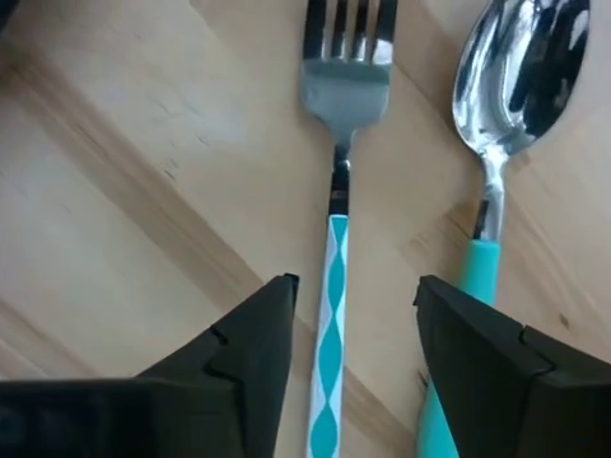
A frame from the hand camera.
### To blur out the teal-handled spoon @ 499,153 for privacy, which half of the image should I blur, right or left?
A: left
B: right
B

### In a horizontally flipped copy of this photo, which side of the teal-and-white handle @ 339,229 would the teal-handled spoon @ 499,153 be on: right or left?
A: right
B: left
B

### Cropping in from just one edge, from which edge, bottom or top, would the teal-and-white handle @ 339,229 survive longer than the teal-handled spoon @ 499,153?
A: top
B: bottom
A

